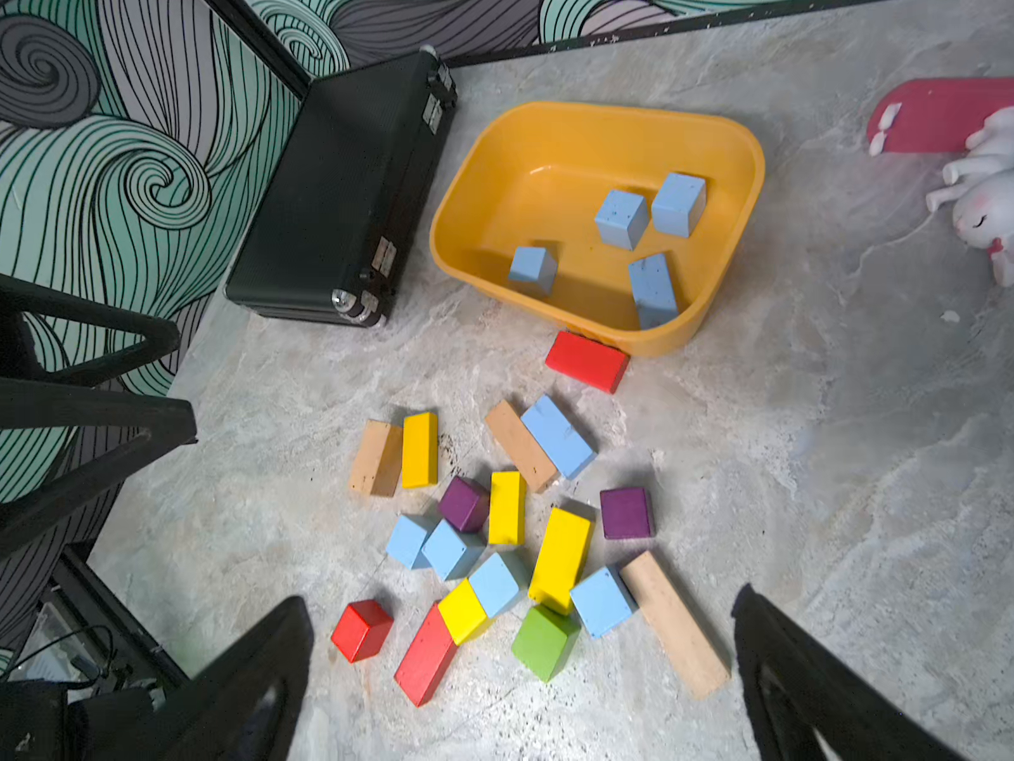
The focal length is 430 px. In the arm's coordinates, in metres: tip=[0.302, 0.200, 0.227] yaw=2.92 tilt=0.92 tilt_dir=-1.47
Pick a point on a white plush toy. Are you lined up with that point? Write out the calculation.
White plush toy: pixel (997, 191)
Going straight down, the gripper lands at: (640, 584)
Gap right in the picture ≈ 0.219 m
Gap up in the picture ≈ 0.192 m
Picture right, in the arm's axes = (cos(yaw), sin(yaw)) = (cos(2.92), sin(2.92)) = (-0.976, 0.220)
Picture up, in the arm's axes = (-sin(yaw), cos(yaw)) = (-0.220, -0.976)
Move = gap right × picture right + gap up × picture up = 0.219 × (-0.976, 0.220) + 0.192 × (-0.220, -0.976) = (-0.256, -0.139) m
New position = tip + move = (0.302, 0.200) + (-0.256, -0.139) = (0.046, 0.061) m
Length of the move = √((-0.256)² + (-0.139)²) = 0.291 m
Lined up (within 0.02 m)? 0.291 ≥ 0.02, so no
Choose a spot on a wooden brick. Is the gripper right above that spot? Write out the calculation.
Wooden brick: pixel (376, 463)
Going straight down, the gripper lands at: (640, 584)
Gap right in the picture ≈ -0.212 m
Gap up in the picture ≈ 0.085 m
Picture right, in the arm's axes = (cos(yaw), sin(yaw)) = (cos(2.92), sin(2.92)) = (-0.976, 0.220)
Picture up, in the arm's axes = (-sin(yaw), cos(yaw)) = (-0.220, -0.976)
Move = gap right × picture right + gap up × picture up = -0.212 × (-0.976, 0.220) + 0.085 × (-0.220, -0.976) = (0.188, -0.130) m
New position = tip + move = (0.302, 0.200) + (0.188, -0.130) = (0.490, 0.070) m
Length of the move = √(0.188² + (-0.130)²) = 0.229 m
Lined up (within 0.02 m)? 0.229 ≥ 0.02, so no
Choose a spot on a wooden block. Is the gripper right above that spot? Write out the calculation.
Wooden block: pixel (701, 669)
Going straight down, the gripper lands at: (640, 584)
Gap right in the picture ≈ 0.030 m
Gap up in the picture ≈ -0.042 m
Picture right, in the arm's axes = (cos(yaw), sin(yaw)) = (cos(2.92), sin(2.92)) = (-0.976, 0.220)
Picture up, in the arm's axes = (-sin(yaw), cos(yaw)) = (-0.220, -0.976)
Move = gap right × picture right + gap up × picture up = 0.030 × (-0.976, 0.220) + (-0.042) × (-0.220, -0.976) = (-0.020, 0.048) m
New position = tip + move = (0.302, 0.200) + (-0.020, 0.048) = (0.282, 0.248) m
Length of the move = √((-0.020)² + 0.048²) = 0.052 m
Lined up (within 0.02 m)? 0.052 ≥ 0.02, so no
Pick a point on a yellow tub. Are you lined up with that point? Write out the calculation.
Yellow tub: pixel (541, 170)
Going straight down, the gripper lands at: (640, 584)
Gap right in the picture ≈ -0.059 m
Gap up in the picture ≈ 0.350 m
Picture right, in the arm's axes = (cos(yaw), sin(yaw)) = (cos(2.92), sin(2.92)) = (-0.976, 0.220)
Picture up, in the arm's axes = (-sin(yaw), cos(yaw)) = (-0.220, -0.976)
Move = gap right × picture right + gap up × picture up = -0.059 × (-0.976, 0.220) + 0.350 × (-0.220, -0.976) = (-0.019, -0.355) m
New position = tip + move = (0.302, 0.200) + (-0.019, -0.355) = (0.283, -0.155) m
Length of the move = √((-0.019)² + (-0.355)²) = 0.356 m
Lined up (within 0.02 m)? 0.356 ≥ 0.02, so no
